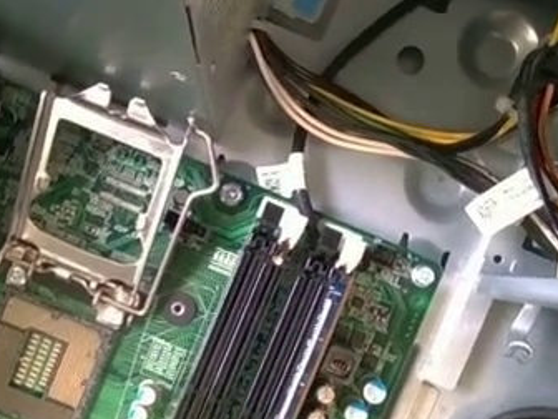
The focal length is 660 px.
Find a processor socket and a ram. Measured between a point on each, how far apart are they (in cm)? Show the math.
Processor socket: pixel (37, 363), depth ~ 22.7 cm
Ram: pixel (294, 379), depth ~ 20.3 cm
Difference across the image ~ 8.7 cm
Depth difference = 22.7 - 20.3 = 2.4 cm
Straight-line distance = sqrt(difference across the image**2 + depth difference**2) = sqrt(8.7**2 + 2.4**2) = 9.0 cm
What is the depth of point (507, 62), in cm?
23.8
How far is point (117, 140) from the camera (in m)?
0.204
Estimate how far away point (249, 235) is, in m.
0.216
